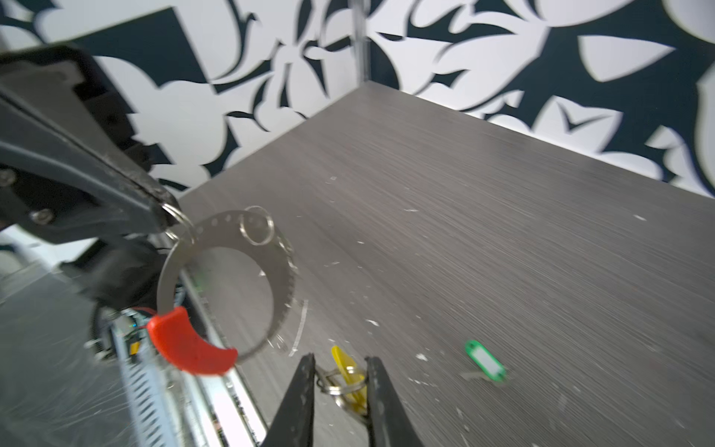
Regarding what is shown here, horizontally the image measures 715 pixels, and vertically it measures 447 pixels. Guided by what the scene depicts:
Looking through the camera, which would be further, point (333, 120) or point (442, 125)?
point (333, 120)

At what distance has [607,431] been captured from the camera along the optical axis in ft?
0.867

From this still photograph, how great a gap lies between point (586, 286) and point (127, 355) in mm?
671

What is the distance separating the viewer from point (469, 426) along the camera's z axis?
0.922 feet

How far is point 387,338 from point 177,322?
0.281 m

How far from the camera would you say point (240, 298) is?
0.415 meters

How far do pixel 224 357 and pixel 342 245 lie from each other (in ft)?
1.010

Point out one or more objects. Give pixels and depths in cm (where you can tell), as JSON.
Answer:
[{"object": "keyring", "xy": [285, 279]}, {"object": "green tag", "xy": [486, 359], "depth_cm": 31.3}, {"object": "red strip", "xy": [186, 344], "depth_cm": 13.6}, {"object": "yellow tag", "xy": [346, 365]}]

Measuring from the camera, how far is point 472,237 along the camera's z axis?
0.424m

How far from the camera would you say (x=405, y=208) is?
1.583ft

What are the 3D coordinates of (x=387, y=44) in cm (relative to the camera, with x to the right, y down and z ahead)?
(13.9, -50.5, 74.3)

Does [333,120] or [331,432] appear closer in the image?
[331,432]

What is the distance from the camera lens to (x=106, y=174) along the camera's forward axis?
0.098 metres

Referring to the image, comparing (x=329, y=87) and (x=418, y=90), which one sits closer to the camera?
(x=418, y=90)

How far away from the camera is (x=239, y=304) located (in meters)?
0.409

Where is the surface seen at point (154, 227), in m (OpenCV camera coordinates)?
(-0.081, 0.001, 0.108)

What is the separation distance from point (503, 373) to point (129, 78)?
776mm

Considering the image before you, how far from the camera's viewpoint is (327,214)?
0.500 metres
